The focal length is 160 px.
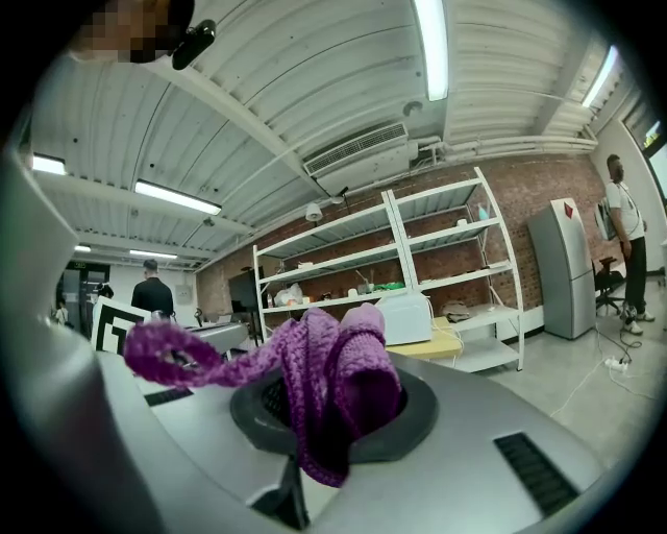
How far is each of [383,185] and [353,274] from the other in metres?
1.417

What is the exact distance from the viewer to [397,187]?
83.14 inches

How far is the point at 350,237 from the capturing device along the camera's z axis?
2.265 meters

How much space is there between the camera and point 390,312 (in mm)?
845

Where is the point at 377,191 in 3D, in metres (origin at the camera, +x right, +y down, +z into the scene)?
(0.631, -1.181, 2.219)

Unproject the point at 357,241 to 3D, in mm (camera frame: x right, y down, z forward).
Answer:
(316, -399, 2272)

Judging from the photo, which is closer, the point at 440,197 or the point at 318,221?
the point at 440,197

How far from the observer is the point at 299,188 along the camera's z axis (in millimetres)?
2454

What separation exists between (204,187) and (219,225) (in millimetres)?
954

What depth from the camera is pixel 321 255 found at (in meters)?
2.504

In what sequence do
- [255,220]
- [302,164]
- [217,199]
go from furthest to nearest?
[255,220]
[217,199]
[302,164]

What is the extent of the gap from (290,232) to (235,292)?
1635 millimetres

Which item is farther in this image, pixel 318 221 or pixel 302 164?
pixel 318 221

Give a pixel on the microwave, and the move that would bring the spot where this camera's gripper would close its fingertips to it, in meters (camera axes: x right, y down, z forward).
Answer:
(403, 316), offset (0.381, 0.214, 0.708)

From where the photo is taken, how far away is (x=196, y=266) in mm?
4305

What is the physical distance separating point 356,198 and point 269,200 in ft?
5.143

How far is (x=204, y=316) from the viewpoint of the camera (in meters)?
4.015

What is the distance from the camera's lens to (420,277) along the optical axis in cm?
189.0
